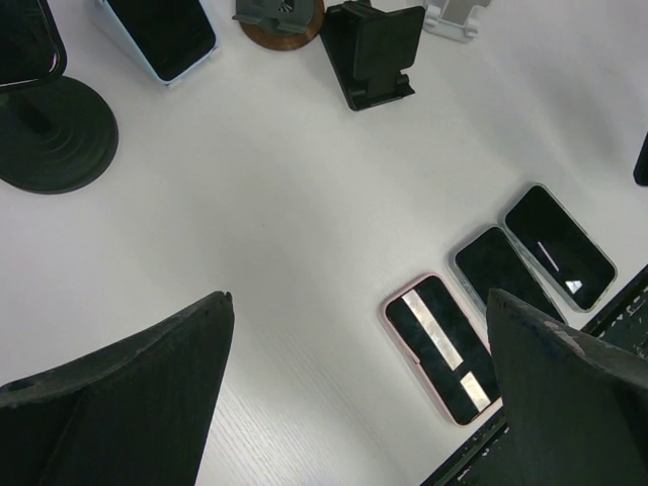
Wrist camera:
In screen terms, is the black round-base pole stand at (45, 134) up or down from the phone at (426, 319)?
up
Does the black round-base pole stand at (45, 134) appear to the right of the jaws?
Nope
With the black round-base pole stand at (45, 134) as the reference, is the phone to its left or right in the image?
right
